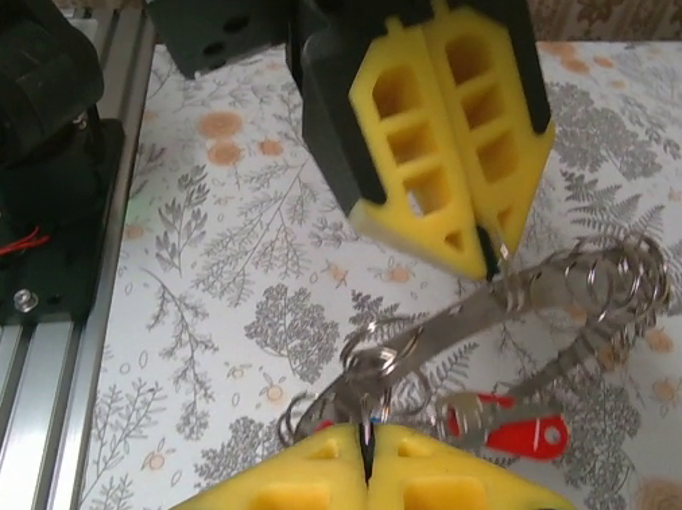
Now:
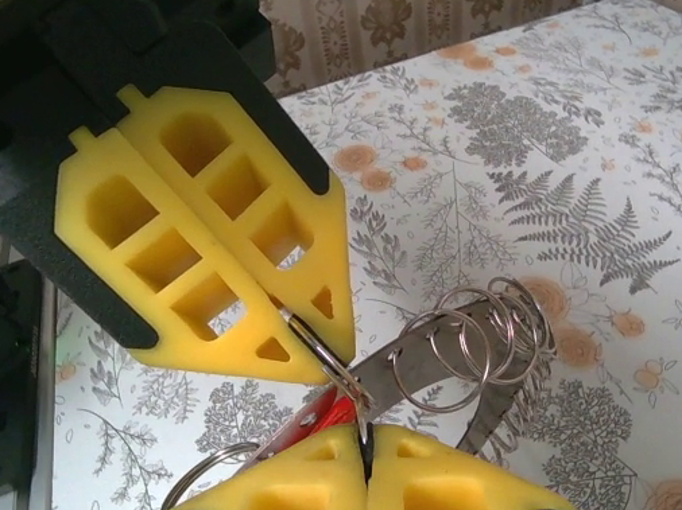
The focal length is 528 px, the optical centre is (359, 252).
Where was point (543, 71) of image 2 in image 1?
[635, 92]
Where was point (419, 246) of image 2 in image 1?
hidden
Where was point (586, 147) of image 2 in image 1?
[659, 174]
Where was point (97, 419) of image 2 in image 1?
[156, 281]
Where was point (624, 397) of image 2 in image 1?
[639, 401]
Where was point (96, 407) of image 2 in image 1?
[157, 271]
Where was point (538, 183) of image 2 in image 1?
[606, 193]
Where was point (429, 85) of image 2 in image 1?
hidden
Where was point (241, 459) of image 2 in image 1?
[284, 354]
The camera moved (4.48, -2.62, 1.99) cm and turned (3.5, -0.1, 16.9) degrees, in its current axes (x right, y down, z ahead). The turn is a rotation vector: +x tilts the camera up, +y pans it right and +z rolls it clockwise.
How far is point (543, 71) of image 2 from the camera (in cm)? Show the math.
Same point in image 1: (635, 92)
Lens distortion: small
Corrected for the turn = (635, 92) rotated by (-3.5, 0.1, -16.9) degrees = (578, 55)
Parallax in x = 578 - 543 = 35 px
Pixels from centre = 578 - 359 = 219 px
Depth = (focal length * move right - pixels from centre * move ahead) / parallax = (528 * 4.48 - 219 * 1.99) / 35 = (2365.44 - 435.81) / 35 = 1929.63 / 35 = 55.1 cm
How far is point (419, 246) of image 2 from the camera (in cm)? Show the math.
Same point in image 1: hidden, so can't triangulate
Depth: about 40.0 cm
